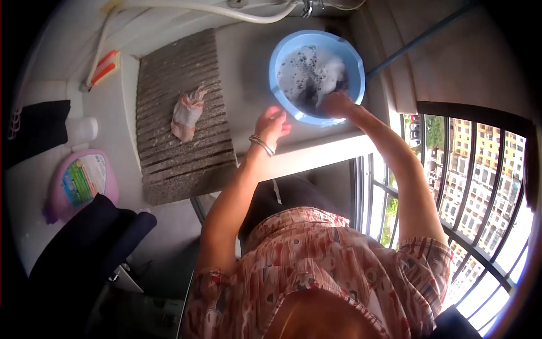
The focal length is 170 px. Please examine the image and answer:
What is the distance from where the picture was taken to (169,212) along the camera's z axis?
130.9 cm

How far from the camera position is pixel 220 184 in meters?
0.394

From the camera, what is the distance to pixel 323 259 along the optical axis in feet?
0.665

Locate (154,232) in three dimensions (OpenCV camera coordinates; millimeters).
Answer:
(-1115, 600, 1299)

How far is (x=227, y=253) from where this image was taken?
0.258m

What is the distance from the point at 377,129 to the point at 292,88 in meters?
0.269

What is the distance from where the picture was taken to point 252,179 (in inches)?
13.10

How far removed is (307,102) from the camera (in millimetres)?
464

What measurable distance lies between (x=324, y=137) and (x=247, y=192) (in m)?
0.321

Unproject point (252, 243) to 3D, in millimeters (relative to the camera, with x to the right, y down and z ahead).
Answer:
(-47, 178, 392)

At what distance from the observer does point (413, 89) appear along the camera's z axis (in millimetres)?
318

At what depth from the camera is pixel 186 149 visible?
0.390m

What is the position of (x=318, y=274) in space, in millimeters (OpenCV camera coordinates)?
(52, 119, 165)

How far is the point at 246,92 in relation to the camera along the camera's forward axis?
48.8 centimetres
